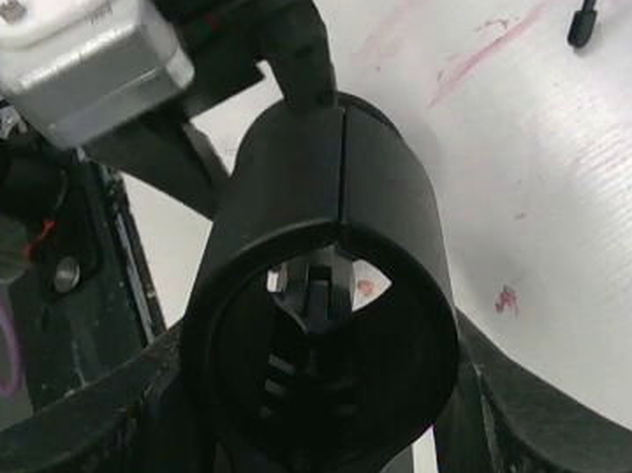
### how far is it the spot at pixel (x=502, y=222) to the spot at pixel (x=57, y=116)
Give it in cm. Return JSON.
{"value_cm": 28.4}

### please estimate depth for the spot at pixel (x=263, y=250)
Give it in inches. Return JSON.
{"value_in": 4.2}

